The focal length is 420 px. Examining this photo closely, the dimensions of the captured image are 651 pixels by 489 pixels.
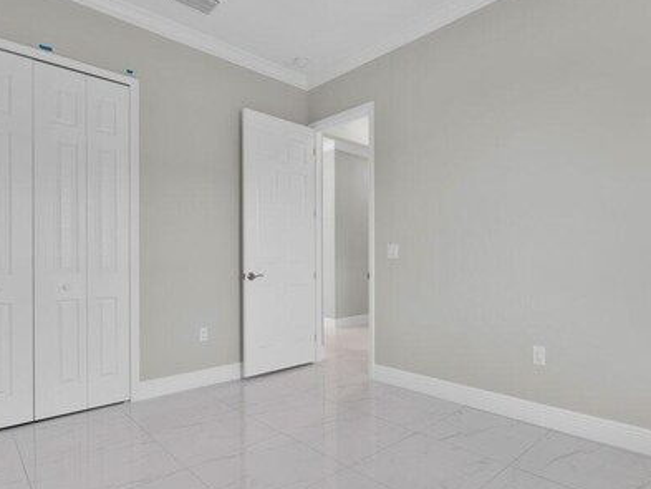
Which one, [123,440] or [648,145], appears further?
[123,440]

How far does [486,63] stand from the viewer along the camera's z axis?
285 cm

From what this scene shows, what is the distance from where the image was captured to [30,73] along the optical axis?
287 centimetres

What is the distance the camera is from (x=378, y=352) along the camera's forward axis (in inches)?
140

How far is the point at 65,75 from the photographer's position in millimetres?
3003

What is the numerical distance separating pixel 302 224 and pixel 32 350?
2.25 metres

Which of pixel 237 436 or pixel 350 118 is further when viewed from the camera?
pixel 350 118

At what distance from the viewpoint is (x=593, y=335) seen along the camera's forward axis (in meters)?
2.25

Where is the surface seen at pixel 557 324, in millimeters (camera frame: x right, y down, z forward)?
(1434, 491, 2413)

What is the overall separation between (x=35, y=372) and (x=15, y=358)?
0.47 ft

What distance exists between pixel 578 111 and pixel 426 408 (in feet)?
7.05

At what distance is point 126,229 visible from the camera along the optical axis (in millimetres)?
3193

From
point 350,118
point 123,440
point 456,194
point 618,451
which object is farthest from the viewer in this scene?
point 350,118

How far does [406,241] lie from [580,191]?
134cm

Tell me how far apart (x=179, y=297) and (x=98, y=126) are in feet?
4.45

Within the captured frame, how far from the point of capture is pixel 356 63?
12.5ft

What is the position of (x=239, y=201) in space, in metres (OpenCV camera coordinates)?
(-0.73, -0.37, 3.80)

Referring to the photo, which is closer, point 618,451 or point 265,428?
point 618,451

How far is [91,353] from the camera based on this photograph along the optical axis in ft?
9.85

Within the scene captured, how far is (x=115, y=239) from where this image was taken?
3.14m

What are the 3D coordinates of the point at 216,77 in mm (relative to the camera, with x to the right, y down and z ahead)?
(-899, -1412, 3725)

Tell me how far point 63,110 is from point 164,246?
1.10 m

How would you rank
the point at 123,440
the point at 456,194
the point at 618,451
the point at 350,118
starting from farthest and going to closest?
1. the point at 350,118
2. the point at 456,194
3. the point at 123,440
4. the point at 618,451
